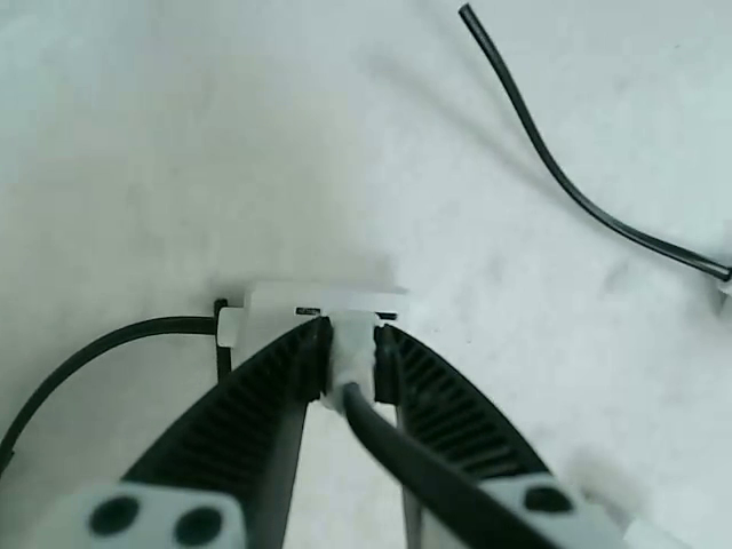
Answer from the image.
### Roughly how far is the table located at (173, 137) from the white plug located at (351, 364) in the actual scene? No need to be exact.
About 0.11m, straight-line.

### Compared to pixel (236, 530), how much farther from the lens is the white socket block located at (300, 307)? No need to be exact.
Depth difference is 0.10m.

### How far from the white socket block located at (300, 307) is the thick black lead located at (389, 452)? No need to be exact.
It comes to 0.08m.

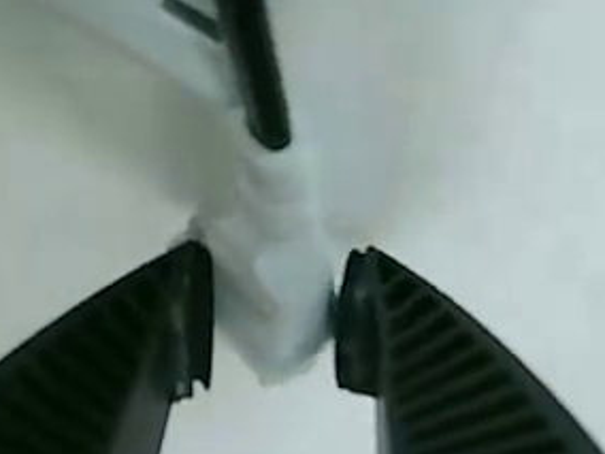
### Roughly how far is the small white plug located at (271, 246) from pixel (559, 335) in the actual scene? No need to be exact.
About 0.04m, straight-line.

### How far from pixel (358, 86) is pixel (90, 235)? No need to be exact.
It comes to 0.05m.

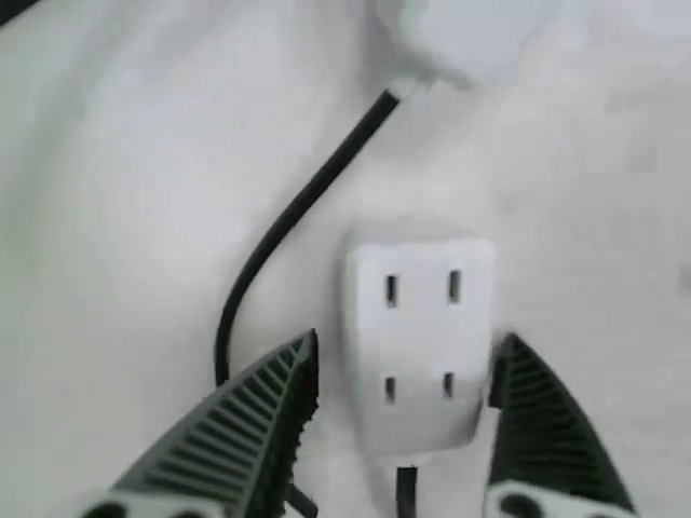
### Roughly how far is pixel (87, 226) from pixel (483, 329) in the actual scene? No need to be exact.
About 0.09m, straight-line.

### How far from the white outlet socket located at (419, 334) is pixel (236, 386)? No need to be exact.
It comes to 0.04m.

